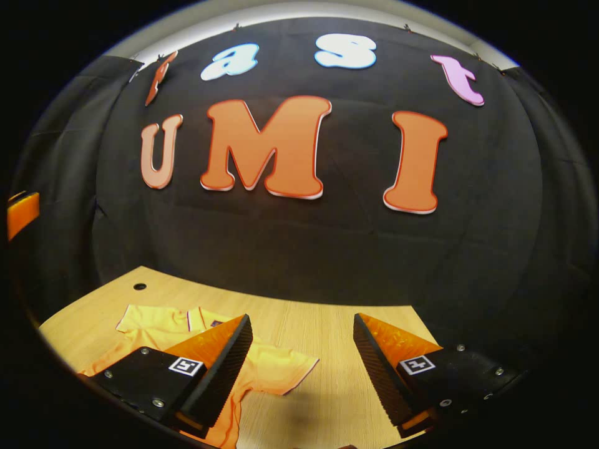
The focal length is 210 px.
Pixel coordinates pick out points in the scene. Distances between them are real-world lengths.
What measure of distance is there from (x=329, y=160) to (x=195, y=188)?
1.319ft

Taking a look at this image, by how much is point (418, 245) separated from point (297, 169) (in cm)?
41.8

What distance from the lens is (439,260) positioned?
1.667ft

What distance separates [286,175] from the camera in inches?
19.64

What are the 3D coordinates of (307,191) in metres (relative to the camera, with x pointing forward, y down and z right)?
(0.504, -0.097, 0.021)

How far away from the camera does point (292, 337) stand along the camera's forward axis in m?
0.415

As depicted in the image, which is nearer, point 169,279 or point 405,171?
point 405,171

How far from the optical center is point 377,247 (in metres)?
0.527

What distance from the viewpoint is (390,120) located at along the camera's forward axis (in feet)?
1.371

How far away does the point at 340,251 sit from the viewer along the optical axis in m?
0.542

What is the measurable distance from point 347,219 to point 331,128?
0.895ft

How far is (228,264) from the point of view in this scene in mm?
605

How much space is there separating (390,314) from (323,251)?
31.5 cm

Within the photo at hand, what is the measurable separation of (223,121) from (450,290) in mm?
956

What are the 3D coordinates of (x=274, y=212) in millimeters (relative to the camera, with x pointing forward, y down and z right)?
(535, -35, -68)

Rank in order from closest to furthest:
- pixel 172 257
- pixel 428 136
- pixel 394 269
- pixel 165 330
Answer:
pixel 165 330
pixel 428 136
pixel 394 269
pixel 172 257

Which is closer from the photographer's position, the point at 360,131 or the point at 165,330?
the point at 165,330

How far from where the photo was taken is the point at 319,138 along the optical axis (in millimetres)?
460

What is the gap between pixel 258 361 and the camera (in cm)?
31.4

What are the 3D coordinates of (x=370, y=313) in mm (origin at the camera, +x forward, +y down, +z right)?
(531, 308, 218)

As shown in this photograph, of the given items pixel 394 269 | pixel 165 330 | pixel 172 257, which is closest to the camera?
pixel 165 330

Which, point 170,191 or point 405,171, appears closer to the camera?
point 405,171

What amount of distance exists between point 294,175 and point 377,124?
0.269 m
